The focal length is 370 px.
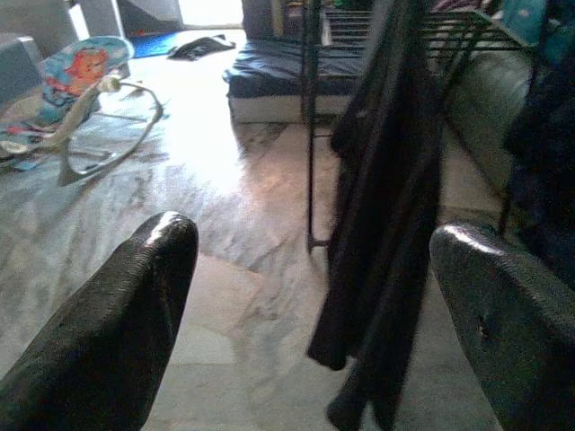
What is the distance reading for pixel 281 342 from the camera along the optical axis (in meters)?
0.89

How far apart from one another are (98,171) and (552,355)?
156.8cm

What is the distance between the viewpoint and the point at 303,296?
98.5cm

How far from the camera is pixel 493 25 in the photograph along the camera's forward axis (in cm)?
105.9

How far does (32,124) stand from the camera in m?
1.41

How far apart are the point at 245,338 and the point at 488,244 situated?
0.89 meters

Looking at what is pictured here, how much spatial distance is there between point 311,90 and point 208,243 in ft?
1.80

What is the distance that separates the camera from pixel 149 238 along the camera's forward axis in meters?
0.08

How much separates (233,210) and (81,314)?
1.20 metres

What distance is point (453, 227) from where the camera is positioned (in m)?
0.09

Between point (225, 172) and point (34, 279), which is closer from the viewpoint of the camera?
point (34, 279)

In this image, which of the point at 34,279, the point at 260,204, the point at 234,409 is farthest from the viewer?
the point at 260,204

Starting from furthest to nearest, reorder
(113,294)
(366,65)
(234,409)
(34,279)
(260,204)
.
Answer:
(260,204)
(34,279)
(234,409)
(366,65)
(113,294)

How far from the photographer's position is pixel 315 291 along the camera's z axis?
3.276ft

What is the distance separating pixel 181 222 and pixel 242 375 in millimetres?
836

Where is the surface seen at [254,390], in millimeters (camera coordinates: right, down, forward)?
(-75, 394, 814)

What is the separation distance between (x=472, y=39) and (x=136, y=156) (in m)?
1.32

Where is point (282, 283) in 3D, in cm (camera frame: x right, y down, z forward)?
(-1.7, 19.2, 101.8)

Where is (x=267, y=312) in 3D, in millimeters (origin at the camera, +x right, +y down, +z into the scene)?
(-55, 257, 952)

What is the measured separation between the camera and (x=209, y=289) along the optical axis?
3.298 ft

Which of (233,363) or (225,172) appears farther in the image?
(225,172)

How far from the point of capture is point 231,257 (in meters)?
1.09

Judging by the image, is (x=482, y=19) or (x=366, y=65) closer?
(x=366, y=65)
